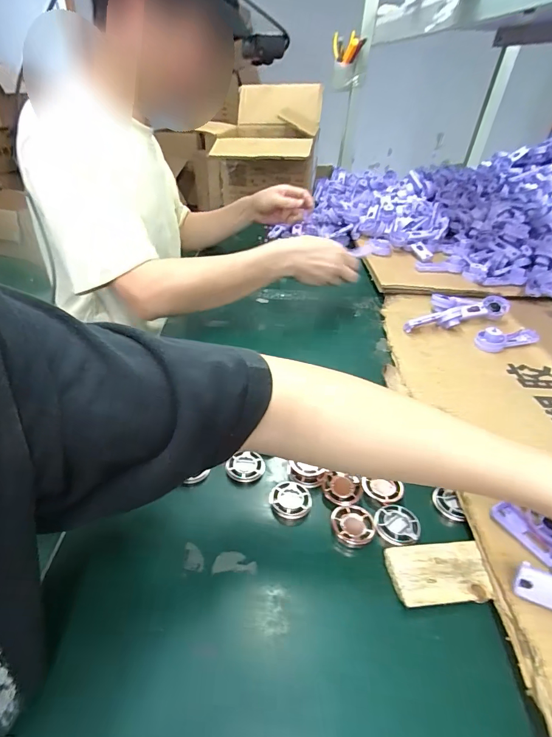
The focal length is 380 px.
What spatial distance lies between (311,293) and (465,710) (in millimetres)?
647

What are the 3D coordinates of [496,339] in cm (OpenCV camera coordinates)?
(32.3, -4.0, 60.3)

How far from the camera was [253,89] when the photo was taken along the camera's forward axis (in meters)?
1.353

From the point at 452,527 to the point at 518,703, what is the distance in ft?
0.464

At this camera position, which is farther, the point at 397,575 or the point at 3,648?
the point at 397,575

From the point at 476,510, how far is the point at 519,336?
369 mm

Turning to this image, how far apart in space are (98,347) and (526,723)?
36.5 centimetres

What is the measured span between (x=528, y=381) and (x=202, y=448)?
48.6 cm

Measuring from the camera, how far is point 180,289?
23.42 inches

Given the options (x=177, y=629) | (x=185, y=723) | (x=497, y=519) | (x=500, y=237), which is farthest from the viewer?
(x=500, y=237)

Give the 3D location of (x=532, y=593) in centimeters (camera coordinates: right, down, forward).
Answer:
(18.7, 16.8, 29.0)

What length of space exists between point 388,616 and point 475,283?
64.8 cm

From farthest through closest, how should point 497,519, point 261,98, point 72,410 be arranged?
1. point 261,98
2. point 497,519
3. point 72,410

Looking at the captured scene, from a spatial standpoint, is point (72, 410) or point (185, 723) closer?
point (72, 410)

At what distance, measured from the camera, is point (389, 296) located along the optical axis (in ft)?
2.508

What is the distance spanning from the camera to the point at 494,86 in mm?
1397

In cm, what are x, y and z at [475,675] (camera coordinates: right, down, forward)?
(14.0, 21.9, 27.2)

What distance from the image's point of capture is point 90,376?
199 mm

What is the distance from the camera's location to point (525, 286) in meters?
0.765

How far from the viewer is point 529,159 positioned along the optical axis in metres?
1.065

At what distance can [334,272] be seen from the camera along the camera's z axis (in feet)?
2.115

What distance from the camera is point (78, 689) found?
23.9 cm

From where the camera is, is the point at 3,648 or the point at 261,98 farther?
the point at 261,98
